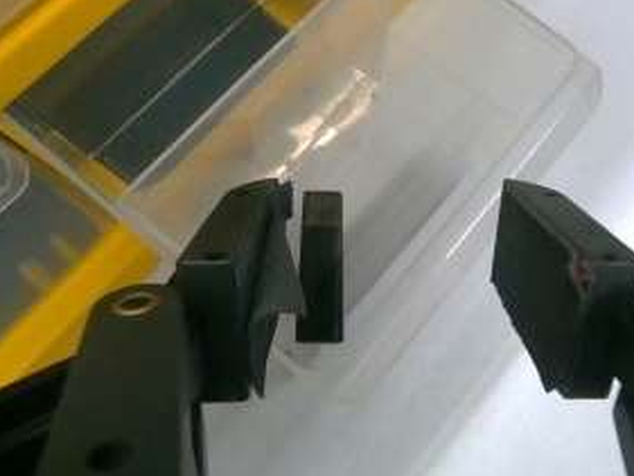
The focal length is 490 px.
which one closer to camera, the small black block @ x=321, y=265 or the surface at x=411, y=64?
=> The small black block @ x=321, y=265.
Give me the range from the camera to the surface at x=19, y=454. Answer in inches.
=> 2.8 inches.
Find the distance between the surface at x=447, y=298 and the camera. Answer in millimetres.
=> 212 millimetres.
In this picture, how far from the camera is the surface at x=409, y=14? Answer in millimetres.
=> 253 millimetres.
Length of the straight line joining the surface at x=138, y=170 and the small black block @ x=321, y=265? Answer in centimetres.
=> 9.1 centimetres.
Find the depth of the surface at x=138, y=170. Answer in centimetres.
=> 21.4 centimetres.
